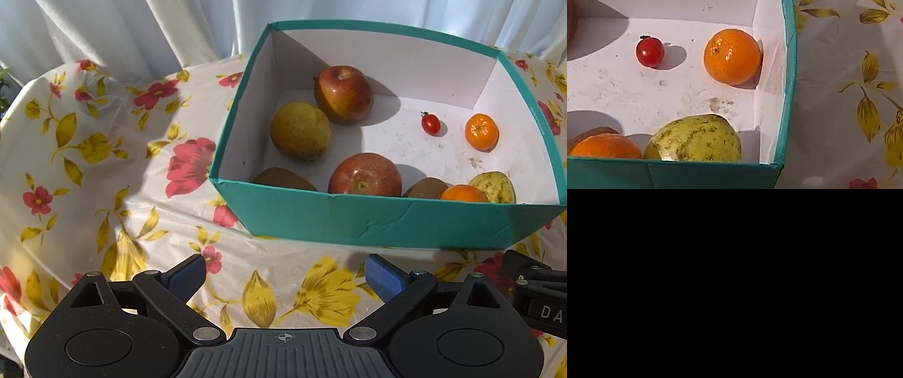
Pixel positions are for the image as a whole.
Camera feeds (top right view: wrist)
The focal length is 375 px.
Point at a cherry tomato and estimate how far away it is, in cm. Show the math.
Position in the image: (650, 52)
Edges: (645, 66), (654, 37)
Apparent span = sqrt((654 - 645)^2 + (66 - 37)^2) = 30 px
True span: about 2.5 cm
Distance = focal length * true span / apparent span = 375 * 2.5 / 30 = 31.2 cm
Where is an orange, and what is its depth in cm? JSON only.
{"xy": [606, 147], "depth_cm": 19.1}
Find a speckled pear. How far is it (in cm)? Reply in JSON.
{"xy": [696, 139], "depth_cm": 21.0}
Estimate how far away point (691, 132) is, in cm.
21.1
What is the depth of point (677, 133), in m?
0.212
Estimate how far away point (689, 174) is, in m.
0.153
